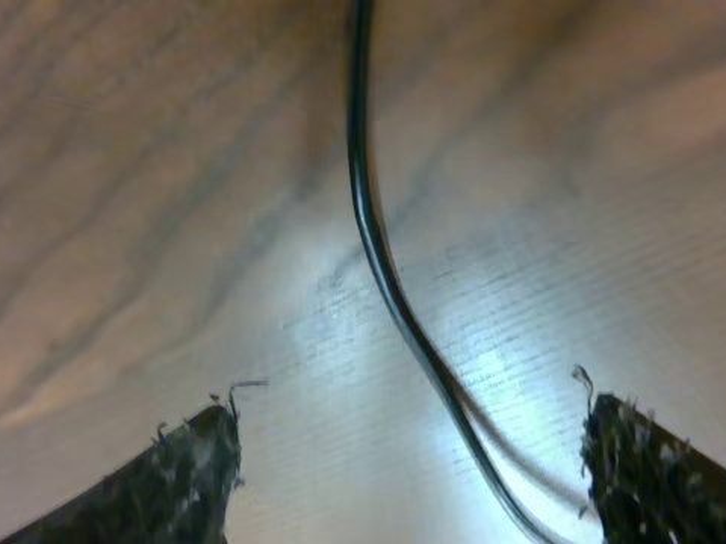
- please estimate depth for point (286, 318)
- 15.5 centimetres.
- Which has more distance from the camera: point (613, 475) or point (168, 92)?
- It would be point (168, 92).
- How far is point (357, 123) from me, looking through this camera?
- Around 12.3 centimetres.
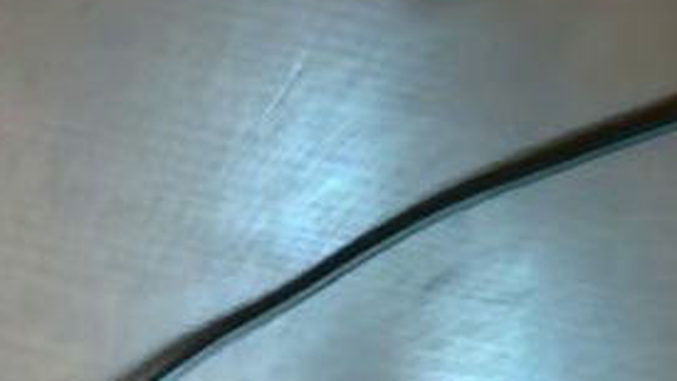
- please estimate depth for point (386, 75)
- 17.5 centimetres.
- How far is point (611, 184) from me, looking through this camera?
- Around 17.8 centimetres.
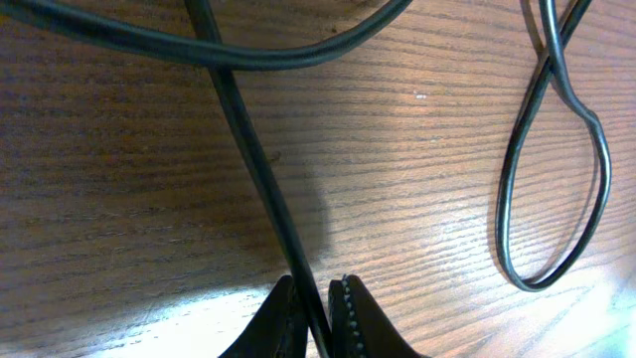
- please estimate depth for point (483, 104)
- 12.6 centimetres.
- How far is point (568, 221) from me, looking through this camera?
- Around 18.6 centimetres.
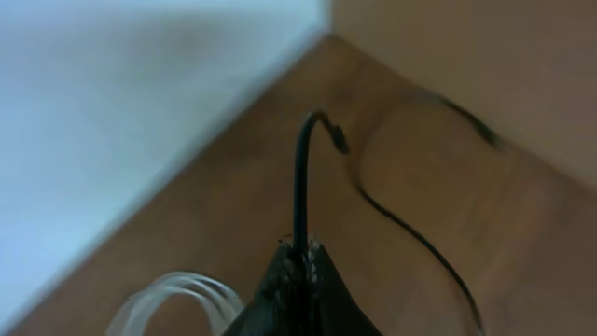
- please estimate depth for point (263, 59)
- 36.9 centimetres.
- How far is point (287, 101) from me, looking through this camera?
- Around 37.9 centimetres.
